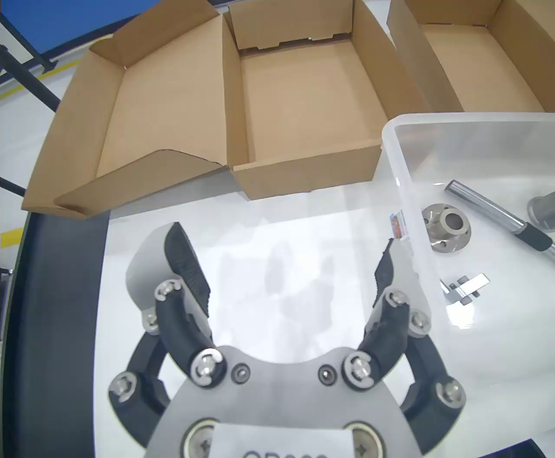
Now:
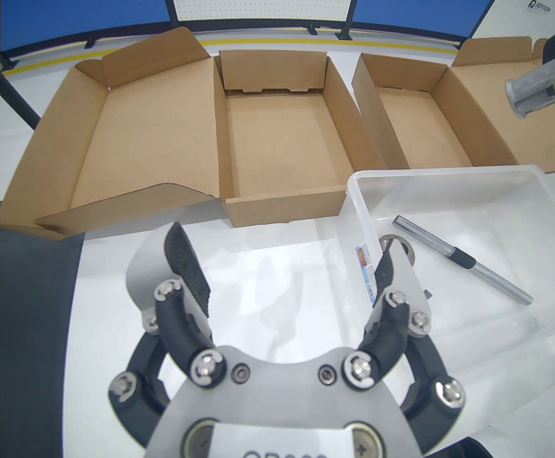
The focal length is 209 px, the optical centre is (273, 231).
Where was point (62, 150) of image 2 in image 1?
[81, 133]
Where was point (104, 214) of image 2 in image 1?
[114, 191]
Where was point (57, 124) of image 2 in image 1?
[74, 108]
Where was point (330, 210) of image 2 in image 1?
[361, 173]
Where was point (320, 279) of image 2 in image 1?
[349, 256]
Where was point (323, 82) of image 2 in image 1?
[351, 24]
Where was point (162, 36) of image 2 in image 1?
[166, 1]
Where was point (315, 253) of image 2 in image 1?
[343, 226]
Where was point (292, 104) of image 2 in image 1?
[316, 55]
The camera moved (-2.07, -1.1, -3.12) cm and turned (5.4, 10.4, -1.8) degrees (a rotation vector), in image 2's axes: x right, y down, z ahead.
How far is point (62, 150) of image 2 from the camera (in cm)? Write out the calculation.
Same point in image 1: (81, 133)
Lens distortion: too large to triangulate
Depth ≈ 25.9 cm
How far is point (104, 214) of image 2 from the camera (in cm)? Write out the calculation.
Same point in image 1: (114, 191)
Lens distortion: too large to triangulate
Depth ≈ 20.6 cm
